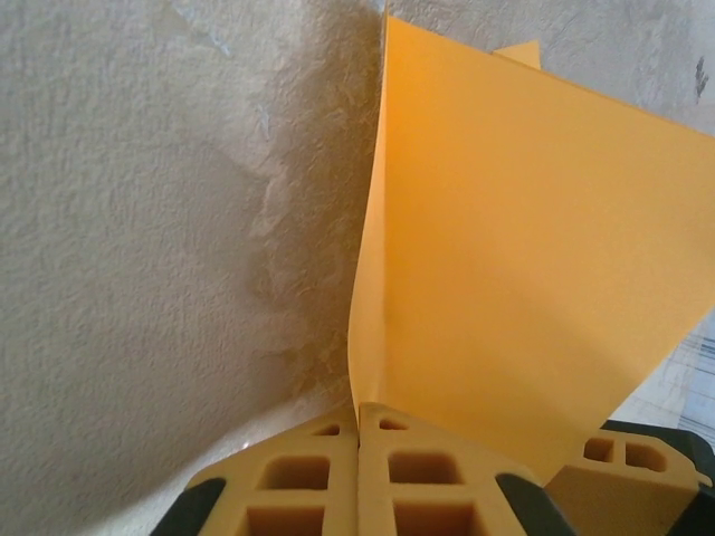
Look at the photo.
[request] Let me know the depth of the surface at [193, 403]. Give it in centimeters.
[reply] 8.6
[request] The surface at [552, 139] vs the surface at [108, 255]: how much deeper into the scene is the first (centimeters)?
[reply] 3.2
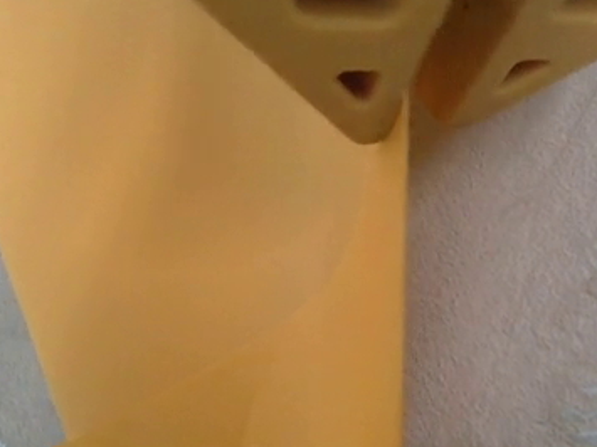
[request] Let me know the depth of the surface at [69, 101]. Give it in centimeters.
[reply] 15.4
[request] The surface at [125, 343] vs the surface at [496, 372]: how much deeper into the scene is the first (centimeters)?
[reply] 3.0
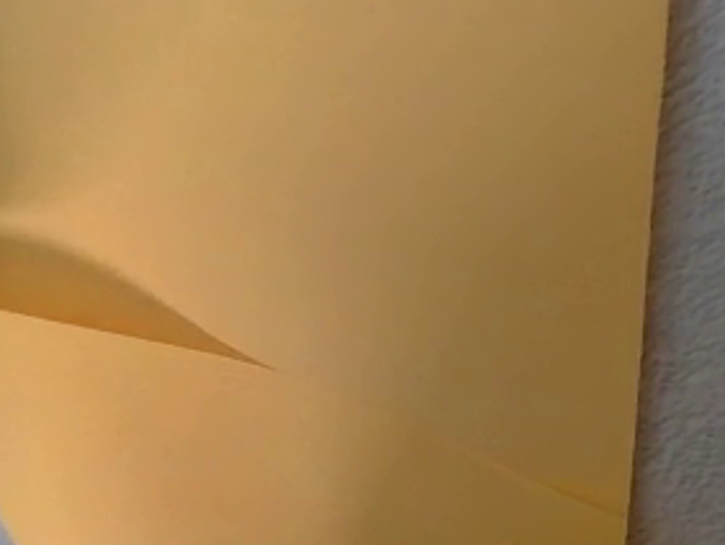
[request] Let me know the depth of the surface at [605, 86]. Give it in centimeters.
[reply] 7.2
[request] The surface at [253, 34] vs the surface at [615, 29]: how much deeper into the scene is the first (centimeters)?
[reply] 2.0
